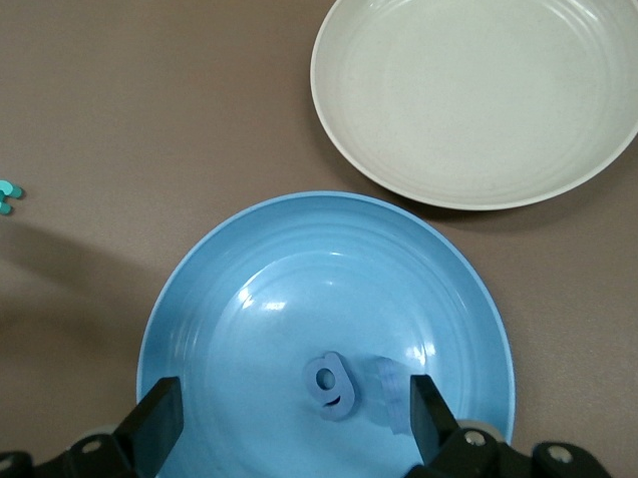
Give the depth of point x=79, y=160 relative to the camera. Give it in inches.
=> 11.7 inches
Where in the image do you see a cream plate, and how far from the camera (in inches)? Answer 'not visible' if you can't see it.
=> x=470, y=88, 10.0 inches
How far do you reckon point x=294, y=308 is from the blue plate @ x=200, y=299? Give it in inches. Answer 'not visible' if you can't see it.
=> 2.2 inches
